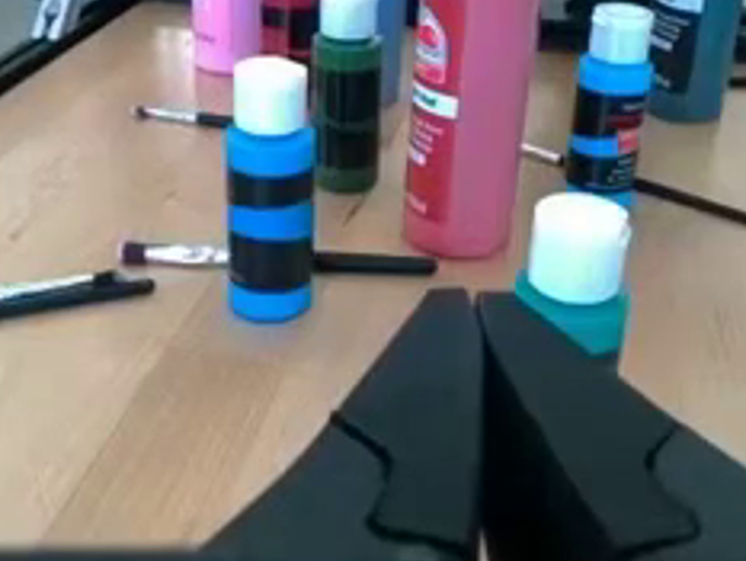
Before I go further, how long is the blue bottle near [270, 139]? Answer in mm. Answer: 103 mm
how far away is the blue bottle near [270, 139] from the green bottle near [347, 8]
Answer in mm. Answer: 122 mm
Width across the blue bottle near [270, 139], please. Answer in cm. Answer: 3 cm
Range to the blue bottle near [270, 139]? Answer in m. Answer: 0.38 m
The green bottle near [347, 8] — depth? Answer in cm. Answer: 48 cm
